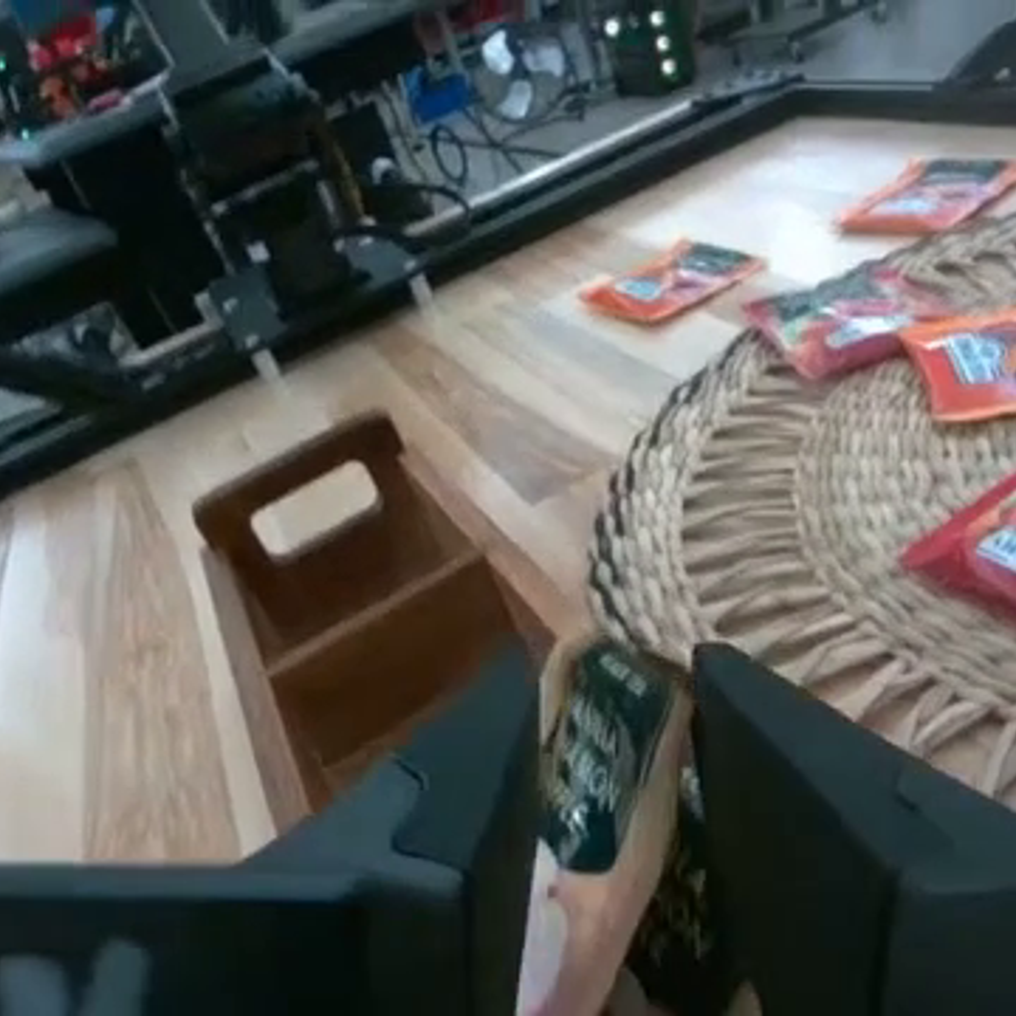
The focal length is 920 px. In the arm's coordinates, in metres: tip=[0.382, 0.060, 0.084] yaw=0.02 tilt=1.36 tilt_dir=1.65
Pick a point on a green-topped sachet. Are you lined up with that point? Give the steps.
Green-topped sachet: pixel (596, 749)
Where the gripper would land if lowered vertically: (668, 825)
Error right in the image: about -0.009 m
Error up in the image: about 0.013 m
Image right, in the arm's axes = (cos(yaw), sin(yaw)) = (cos(0.02), sin(0.02)) = (1.000, 0.020)
Image up, in the arm's axes = (-sin(yaw), cos(yaw)) = (-0.020, 1.000)
Move = error right * image right + error up * image up = -0.009 * (1.000, 0.020) + 0.013 * (-0.020, 1.000) = (-0.009, 0.013) m
New position = tip + move = (0.382, 0.060) + (-0.009, 0.013) = (0.373, 0.073) m
Length of the move = sqrt((-0.009)^2 + 0.013^2) = 0.016 m
Lined up (within 0.02 m)? 0.016 < 0.02, so yes
